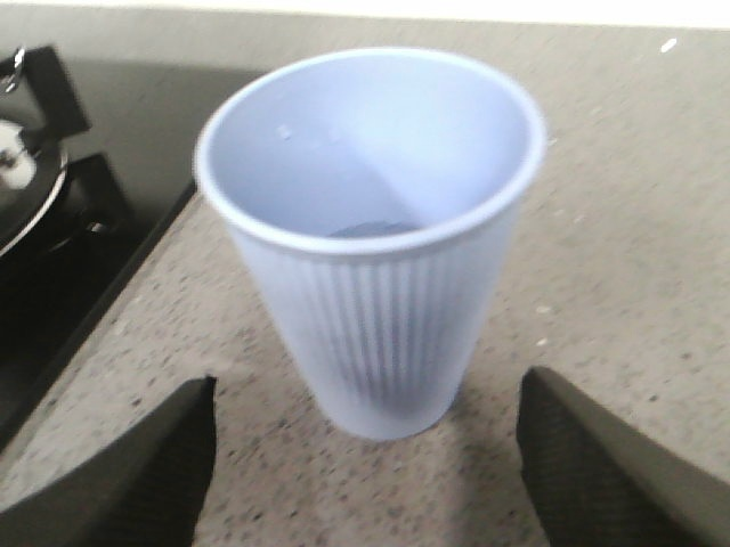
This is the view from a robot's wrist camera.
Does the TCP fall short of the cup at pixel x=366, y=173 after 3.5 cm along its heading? yep
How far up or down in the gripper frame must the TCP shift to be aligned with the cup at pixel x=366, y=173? 3.5 cm up
